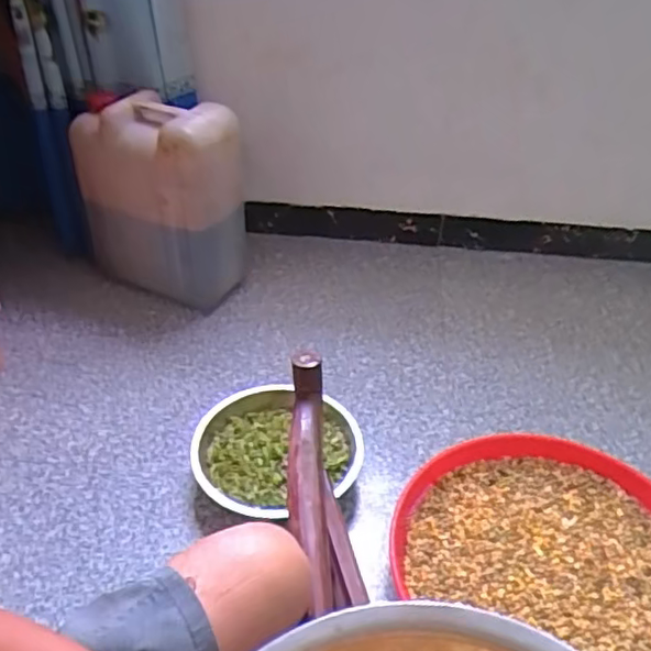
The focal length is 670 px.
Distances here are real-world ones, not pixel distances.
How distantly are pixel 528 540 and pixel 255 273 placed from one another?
33.19 inches

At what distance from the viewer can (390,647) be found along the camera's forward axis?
1.491 feet

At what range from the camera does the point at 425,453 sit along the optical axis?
46.81 inches

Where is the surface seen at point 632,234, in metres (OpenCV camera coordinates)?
(0.771, -0.227, 1.677)

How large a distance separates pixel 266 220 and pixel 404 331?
1.495 feet

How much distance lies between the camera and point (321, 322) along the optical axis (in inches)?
56.22

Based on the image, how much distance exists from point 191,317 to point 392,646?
1045 millimetres

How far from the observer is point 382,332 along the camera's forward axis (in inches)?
55.66

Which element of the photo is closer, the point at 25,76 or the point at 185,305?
the point at 25,76

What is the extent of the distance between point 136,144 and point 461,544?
86.2cm

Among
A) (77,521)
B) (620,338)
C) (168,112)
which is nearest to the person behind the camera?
(77,521)

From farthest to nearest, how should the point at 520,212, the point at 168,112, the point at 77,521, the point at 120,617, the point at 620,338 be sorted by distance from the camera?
the point at 520,212
the point at 620,338
the point at 168,112
the point at 77,521
the point at 120,617

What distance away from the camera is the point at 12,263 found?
142.2 centimetres

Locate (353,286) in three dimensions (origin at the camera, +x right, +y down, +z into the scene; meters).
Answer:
(0.064, -0.090, 1.533)

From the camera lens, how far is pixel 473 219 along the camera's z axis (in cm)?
165.4

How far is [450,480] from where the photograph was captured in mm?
1102

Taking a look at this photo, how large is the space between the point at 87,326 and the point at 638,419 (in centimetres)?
109.1

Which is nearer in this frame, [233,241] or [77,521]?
[77,521]

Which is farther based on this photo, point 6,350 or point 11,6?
point 6,350

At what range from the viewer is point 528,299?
60.39 inches

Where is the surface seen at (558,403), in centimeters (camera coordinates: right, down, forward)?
(45.0, 15.0, 129.2)

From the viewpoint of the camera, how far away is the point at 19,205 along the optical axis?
54.48 inches

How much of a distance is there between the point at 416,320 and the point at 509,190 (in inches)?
16.74
